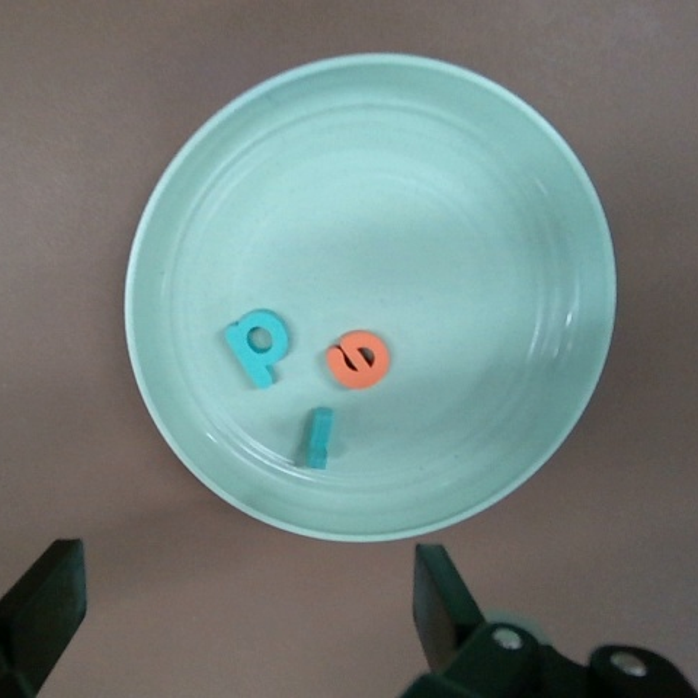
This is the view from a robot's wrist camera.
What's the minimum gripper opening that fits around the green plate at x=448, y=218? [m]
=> 0.196 m
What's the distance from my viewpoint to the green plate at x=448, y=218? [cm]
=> 23.9 cm
